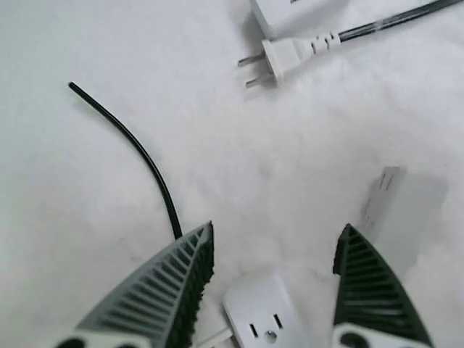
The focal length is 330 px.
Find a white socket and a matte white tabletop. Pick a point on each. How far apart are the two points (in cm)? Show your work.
White socket: at (260, 319), depth ≈ 15.6 cm
Matte white tabletop: at (87, 43), depth ≈ 17.0 cm
Offset across the image ≈ 16.1 cm
Depth offset = 17.0 − 15.6 = 1.4 cm
Straight-line distance = √(offset across the image² + depth offset²) = √(16.1² + 1.4²) = 16.2 cm
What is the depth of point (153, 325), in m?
0.082
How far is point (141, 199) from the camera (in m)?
0.166
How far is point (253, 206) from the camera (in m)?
0.158
